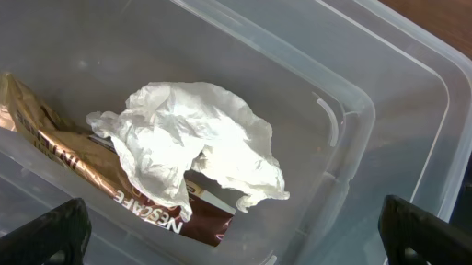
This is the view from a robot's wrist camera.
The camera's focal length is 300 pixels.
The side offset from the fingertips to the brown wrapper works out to 0.14 m to the left.
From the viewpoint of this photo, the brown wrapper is 0.18 m away.
